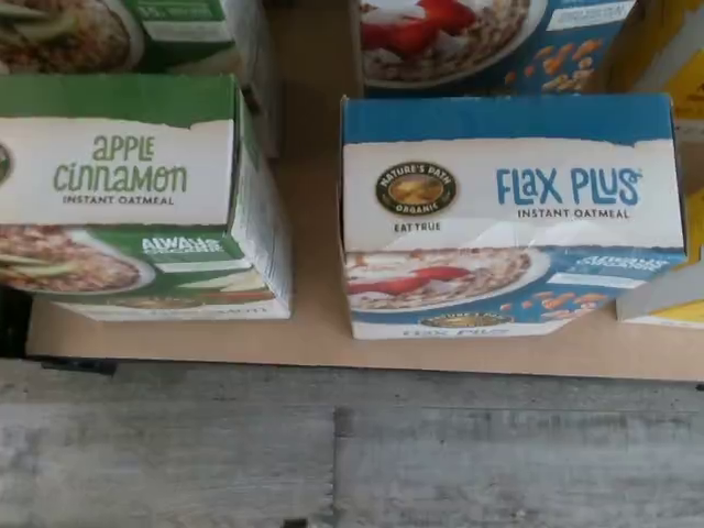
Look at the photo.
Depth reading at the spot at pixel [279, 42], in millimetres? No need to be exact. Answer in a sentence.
The range from the camera to the spot at pixel [279, 42] is 473 millimeters.

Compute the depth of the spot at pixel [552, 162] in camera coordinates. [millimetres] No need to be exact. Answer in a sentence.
The spot at pixel [552, 162] lies at roughly 241 millimeters from the camera.

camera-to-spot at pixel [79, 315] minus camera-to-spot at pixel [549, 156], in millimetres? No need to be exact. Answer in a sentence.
The distance from the camera to the spot at pixel [79, 315] exceeds that to the spot at pixel [549, 156] by 197 millimeters.

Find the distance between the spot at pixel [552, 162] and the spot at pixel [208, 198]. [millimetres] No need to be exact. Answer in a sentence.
The straight-line distance between the spot at pixel [552, 162] and the spot at pixel [208, 198] is 126 millimeters.

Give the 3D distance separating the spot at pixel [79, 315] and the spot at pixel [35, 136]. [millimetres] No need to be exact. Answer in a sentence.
The real-world distance between the spot at pixel [79, 315] and the spot at pixel [35, 136] is approximately 216 millimeters.

